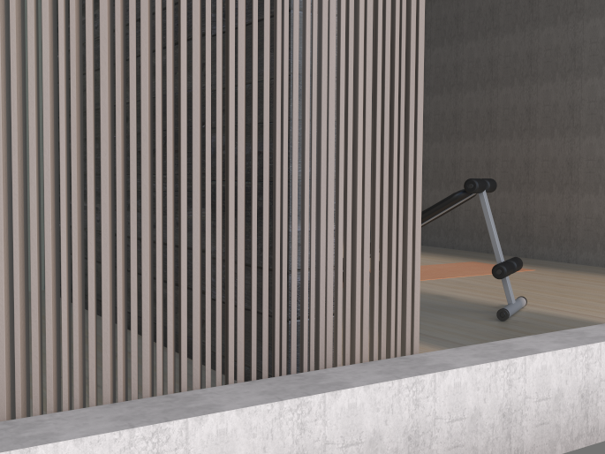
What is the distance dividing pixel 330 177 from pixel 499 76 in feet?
19.4

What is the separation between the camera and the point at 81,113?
1.71m

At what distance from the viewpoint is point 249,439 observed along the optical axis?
169cm

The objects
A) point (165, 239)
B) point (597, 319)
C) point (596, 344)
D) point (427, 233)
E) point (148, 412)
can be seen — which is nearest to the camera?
point (148, 412)

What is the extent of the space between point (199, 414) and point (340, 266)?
585 millimetres

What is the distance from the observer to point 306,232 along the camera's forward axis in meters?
1.98

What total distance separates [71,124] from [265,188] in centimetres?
47

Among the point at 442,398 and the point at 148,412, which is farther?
the point at 442,398

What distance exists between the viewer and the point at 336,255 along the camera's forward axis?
2.06 metres

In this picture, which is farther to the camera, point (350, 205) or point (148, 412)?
point (350, 205)

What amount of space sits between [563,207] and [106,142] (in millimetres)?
5831

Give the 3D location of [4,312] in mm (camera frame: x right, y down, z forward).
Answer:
(-591, 170, 1612)

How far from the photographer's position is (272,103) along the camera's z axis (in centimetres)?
262

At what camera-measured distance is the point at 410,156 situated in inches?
84.3

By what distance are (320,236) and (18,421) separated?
815 millimetres

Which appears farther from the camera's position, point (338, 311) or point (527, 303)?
point (527, 303)

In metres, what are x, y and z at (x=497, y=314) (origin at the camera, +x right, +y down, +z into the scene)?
(1.02, 0.46, 4.05)

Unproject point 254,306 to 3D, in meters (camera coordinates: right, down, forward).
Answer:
(-0.11, 0.19, 1.91)

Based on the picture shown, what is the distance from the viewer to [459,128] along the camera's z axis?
7.95m

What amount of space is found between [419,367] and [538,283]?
3.73 meters

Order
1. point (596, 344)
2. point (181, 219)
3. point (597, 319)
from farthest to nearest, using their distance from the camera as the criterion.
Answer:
point (597, 319)
point (596, 344)
point (181, 219)

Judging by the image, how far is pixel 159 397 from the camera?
175 centimetres

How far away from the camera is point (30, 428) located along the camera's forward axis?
1552mm
